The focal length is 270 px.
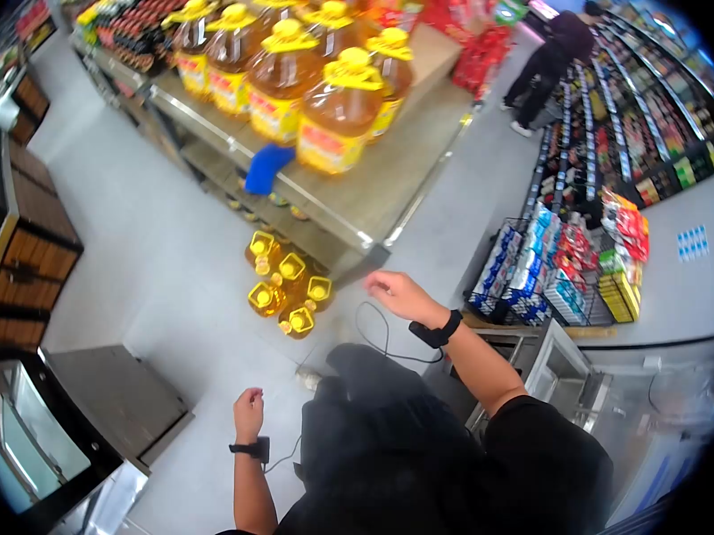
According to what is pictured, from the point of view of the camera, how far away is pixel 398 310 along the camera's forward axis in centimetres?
46.2

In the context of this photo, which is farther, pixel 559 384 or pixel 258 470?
pixel 559 384

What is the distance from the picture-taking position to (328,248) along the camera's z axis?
1.015m

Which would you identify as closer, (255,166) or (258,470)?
(258,470)

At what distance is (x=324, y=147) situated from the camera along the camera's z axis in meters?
0.523

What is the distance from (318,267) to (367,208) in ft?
2.118

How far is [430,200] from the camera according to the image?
1.717 metres

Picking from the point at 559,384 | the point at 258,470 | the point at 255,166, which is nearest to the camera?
the point at 258,470

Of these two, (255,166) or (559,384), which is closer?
(255,166)

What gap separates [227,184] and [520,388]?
1.163m

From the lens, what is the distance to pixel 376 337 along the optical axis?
1.344m

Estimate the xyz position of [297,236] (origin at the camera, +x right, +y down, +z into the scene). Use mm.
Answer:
(-224, -116, 1012)

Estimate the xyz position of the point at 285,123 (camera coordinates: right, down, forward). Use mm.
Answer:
(-159, -327, 542)

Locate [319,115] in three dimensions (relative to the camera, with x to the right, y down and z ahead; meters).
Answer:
(-0.069, -0.287, 0.456)

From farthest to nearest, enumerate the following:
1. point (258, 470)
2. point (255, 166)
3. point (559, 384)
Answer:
point (559, 384)
point (255, 166)
point (258, 470)

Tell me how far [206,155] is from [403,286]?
99.6 centimetres

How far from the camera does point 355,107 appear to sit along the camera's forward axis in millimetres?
438

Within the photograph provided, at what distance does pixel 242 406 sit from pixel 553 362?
133.6cm

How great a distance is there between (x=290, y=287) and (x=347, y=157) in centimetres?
71.7

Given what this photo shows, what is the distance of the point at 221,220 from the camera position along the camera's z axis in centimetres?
126.3

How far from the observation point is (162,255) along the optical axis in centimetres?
121.1

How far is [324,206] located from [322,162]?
10.1 centimetres

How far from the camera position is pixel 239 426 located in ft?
1.622
